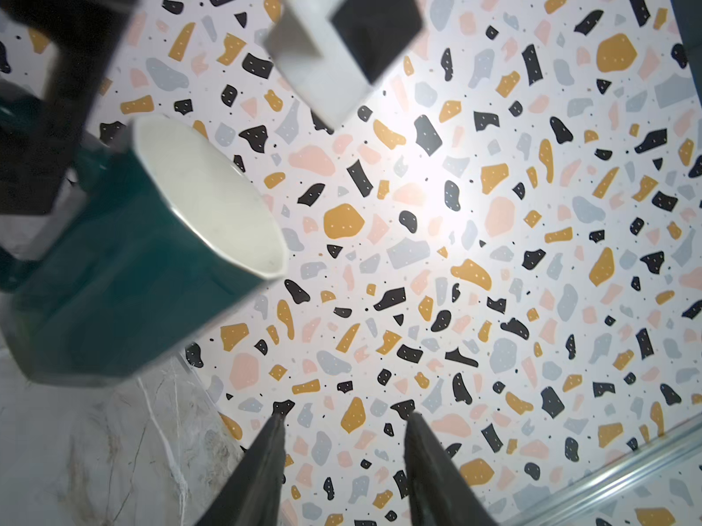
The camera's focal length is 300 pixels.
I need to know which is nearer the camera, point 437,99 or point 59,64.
Point 59,64
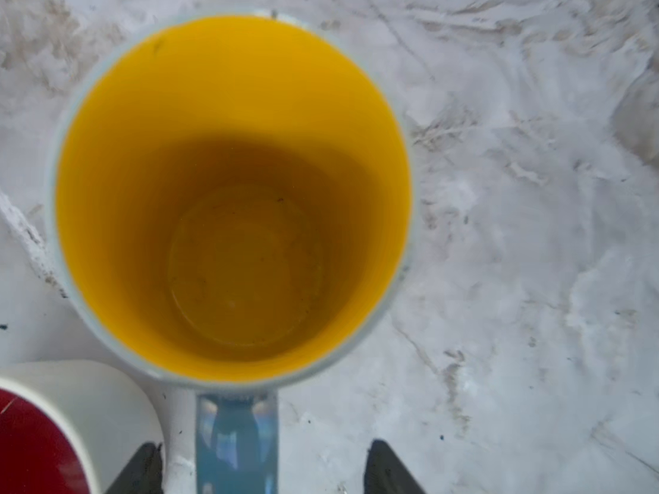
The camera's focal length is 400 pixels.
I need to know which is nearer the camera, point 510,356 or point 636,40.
Point 510,356
